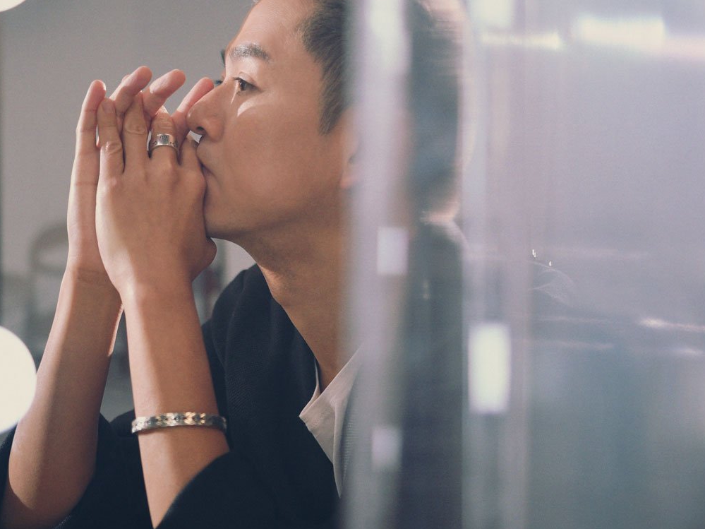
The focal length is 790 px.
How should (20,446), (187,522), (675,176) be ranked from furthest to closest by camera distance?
(20,446) > (187,522) > (675,176)

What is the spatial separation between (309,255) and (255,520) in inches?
14.1

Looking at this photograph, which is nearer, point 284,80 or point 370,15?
point 370,15

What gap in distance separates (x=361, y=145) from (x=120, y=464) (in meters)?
0.52

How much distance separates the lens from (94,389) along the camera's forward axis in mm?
882

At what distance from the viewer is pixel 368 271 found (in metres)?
0.58

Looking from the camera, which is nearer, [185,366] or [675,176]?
[675,176]

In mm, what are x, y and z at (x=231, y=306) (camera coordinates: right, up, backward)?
(-158, -55, -1026)

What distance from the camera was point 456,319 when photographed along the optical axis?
1.83 ft

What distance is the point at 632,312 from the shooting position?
1.73 ft

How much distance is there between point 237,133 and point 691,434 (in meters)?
0.57

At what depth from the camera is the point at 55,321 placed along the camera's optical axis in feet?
2.91

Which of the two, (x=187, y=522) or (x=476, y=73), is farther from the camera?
(x=187, y=522)

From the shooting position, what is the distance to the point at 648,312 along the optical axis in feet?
1.72

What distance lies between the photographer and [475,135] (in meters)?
0.53

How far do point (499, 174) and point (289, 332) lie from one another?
50cm

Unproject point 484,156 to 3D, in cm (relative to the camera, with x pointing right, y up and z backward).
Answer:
(9, 7, -53)

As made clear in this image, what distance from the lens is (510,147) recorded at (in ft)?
1.73

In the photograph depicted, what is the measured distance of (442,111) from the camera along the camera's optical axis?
1.81 feet

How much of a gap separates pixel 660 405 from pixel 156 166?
58cm

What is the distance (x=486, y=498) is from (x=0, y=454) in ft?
1.91

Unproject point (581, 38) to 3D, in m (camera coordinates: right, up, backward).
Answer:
(0.14, 0.14, -0.51)

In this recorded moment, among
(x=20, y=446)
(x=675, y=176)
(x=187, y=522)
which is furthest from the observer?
(x=20, y=446)
